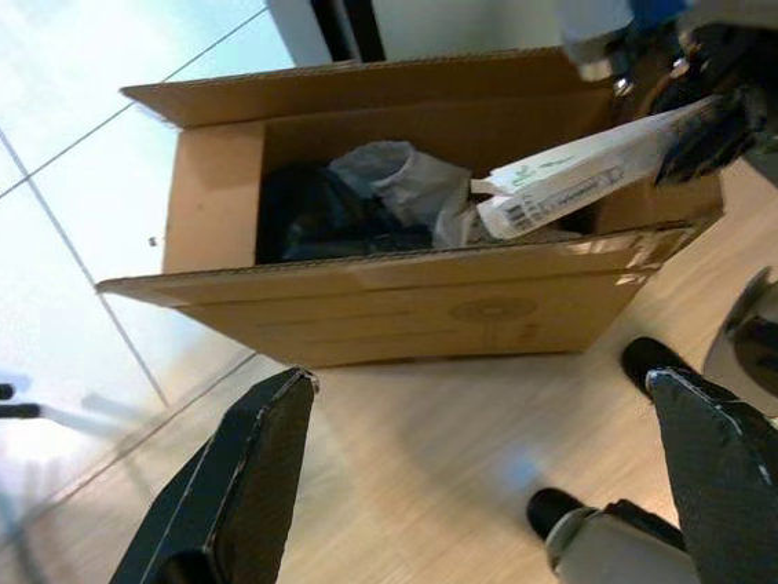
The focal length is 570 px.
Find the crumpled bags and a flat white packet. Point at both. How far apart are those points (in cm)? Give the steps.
Crumpled bags: at (394, 188), depth ≈ 56.7 cm
Flat white packet: at (580, 182), depth ≈ 28.7 cm
Offset in the image plane ≈ 13.7 cm
Depth offset = 56.7 − 28.7 = 28.0 cm
Total distance = √(offset in the image plane² + depth offset²) = √(13.7² + 28.0²) = 31.2 cm
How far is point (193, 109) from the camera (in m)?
0.48
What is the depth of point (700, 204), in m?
0.34
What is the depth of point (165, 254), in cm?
49.3
